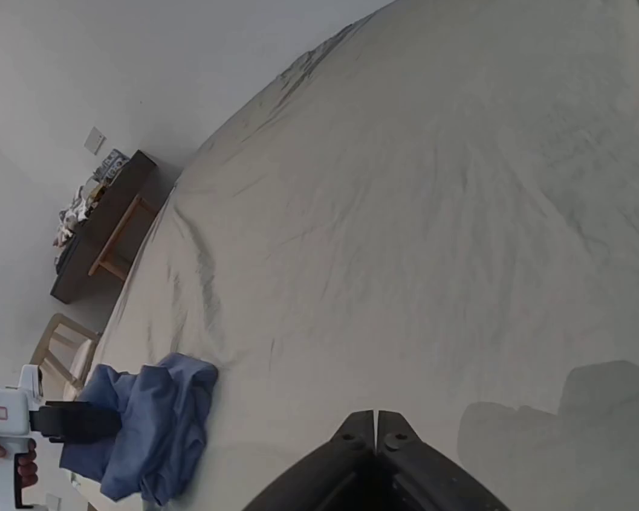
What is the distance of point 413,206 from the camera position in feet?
1.011

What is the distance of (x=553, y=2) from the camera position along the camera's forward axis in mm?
362

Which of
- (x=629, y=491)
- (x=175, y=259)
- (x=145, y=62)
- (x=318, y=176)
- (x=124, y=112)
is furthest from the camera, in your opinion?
(x=124, y=112)

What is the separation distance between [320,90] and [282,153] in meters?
0.237

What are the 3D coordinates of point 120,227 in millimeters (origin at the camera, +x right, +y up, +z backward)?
(-872, 124, -1355)

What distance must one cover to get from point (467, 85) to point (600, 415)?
39.3 centimetres

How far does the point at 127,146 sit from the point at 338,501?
6.679 feet

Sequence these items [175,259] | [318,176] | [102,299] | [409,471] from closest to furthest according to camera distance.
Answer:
[409,471], [318,176], [175,259], [102,299]

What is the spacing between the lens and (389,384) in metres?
0.222

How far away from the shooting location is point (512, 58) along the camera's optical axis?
34.1cm

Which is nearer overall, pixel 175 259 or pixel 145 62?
pixel 175 259

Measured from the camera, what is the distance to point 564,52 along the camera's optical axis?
0.926 ft

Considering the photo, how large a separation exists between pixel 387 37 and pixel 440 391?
32.29 inches

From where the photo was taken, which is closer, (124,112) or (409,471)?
(409,471)

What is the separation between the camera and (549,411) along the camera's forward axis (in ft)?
0.464

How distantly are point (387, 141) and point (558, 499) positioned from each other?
40.3 cm

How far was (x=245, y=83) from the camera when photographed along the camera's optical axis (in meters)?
1.362

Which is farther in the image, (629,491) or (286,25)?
(286,25)

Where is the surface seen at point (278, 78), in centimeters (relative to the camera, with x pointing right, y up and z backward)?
(-18.5, 70.6, -127.2)

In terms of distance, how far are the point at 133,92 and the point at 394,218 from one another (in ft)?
5.441

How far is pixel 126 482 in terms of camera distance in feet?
0.931

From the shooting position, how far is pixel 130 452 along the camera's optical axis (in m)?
0.311

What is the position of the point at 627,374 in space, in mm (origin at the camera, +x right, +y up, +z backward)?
(155, -62, -120)
